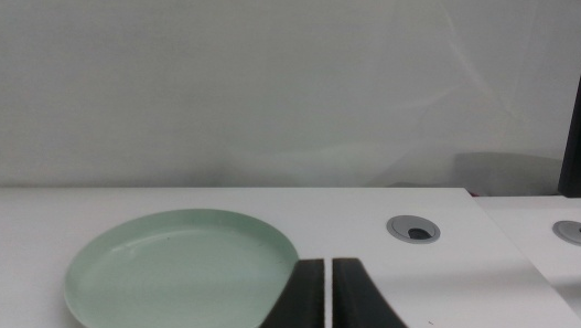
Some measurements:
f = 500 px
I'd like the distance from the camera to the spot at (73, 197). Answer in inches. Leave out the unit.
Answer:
21.9
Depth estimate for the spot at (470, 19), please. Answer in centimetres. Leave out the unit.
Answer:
59.1
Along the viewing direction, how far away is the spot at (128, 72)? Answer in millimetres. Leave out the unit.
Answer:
543
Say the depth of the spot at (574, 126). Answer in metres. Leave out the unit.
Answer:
0.409
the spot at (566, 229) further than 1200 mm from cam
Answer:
No.
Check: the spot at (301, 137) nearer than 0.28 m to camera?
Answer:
No.
